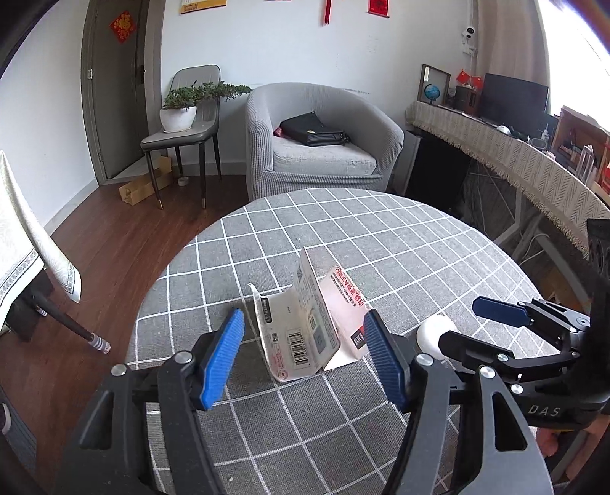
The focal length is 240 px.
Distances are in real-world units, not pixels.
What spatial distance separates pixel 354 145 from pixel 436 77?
915 millimetres

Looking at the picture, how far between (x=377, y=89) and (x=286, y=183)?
978mm

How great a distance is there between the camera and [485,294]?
0.205m

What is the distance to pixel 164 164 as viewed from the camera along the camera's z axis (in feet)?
4.503

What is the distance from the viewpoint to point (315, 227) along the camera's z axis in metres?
0.268

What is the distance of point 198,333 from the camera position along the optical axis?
6.14 inches

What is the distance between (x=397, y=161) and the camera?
1481mm

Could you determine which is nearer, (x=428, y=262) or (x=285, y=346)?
(x=285, y=346)

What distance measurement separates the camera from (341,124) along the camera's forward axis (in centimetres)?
115.8

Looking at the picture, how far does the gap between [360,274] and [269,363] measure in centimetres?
12.0

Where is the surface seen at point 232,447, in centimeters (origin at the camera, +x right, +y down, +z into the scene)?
(-4.2, 11.6, 9.8)

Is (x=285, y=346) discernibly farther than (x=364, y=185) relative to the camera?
No

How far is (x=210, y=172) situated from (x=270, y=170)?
86.0 centimetres

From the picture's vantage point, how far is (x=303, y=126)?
1100mm

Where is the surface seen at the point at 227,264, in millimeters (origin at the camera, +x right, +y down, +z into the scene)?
(-71, 11, 213)

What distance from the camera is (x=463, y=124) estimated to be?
828 millimetres

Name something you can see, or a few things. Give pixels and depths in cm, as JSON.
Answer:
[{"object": "white-and-red cardboard retail package", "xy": [305, 324], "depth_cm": 16.1}, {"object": "round table", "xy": [381, 236], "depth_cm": 26.8}]

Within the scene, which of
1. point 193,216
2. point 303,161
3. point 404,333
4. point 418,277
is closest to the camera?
point 404,333
